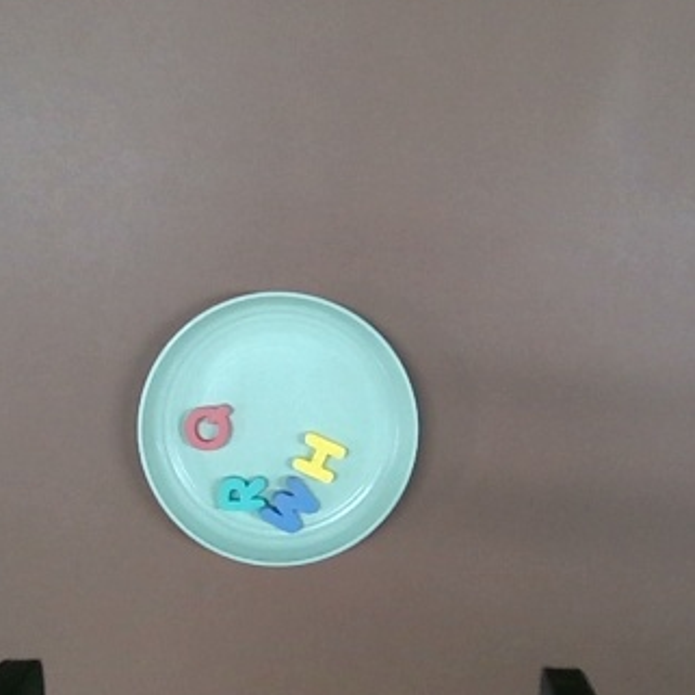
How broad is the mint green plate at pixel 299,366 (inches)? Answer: 7.8 in.
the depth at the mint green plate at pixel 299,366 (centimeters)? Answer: 61.5 cm.
